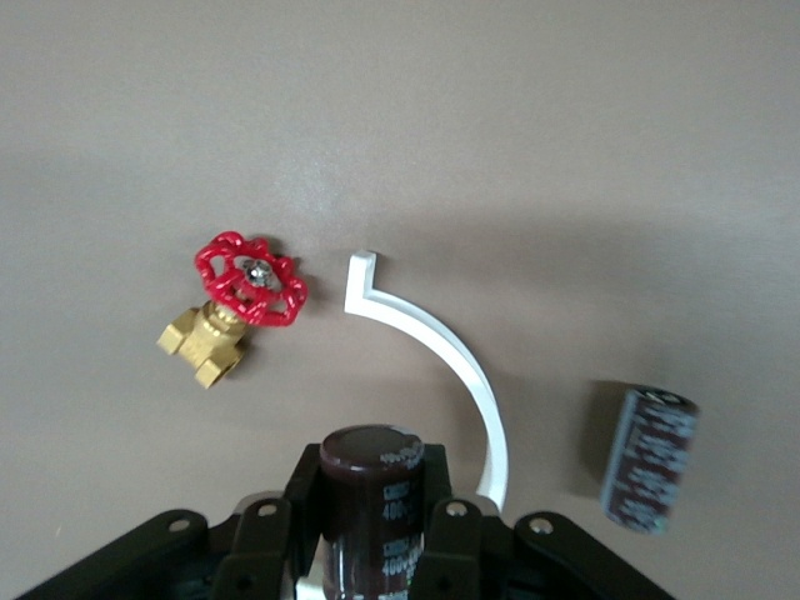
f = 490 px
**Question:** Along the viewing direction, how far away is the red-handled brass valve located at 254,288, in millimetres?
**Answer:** 203 millimetres

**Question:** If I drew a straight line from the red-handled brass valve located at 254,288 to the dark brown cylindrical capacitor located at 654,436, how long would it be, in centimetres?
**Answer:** 18.6 centimetres

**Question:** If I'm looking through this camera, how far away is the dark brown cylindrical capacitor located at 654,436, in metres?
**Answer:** 0.213 metres

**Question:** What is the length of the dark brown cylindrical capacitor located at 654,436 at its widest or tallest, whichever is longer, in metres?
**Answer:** 0.065 metres

